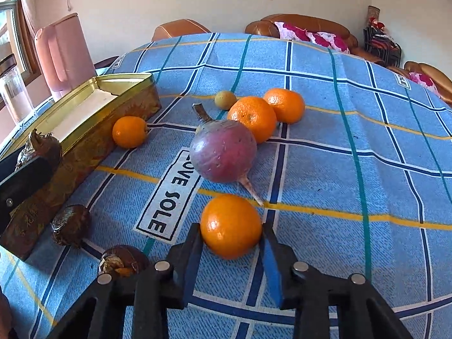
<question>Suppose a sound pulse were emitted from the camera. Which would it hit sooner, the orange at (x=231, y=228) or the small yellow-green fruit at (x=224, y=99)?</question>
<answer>The orange</answer>
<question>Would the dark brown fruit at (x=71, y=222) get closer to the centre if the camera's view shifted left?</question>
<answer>Yes</answer>
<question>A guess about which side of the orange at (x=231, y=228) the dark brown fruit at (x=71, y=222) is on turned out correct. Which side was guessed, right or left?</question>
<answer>Left</answer>
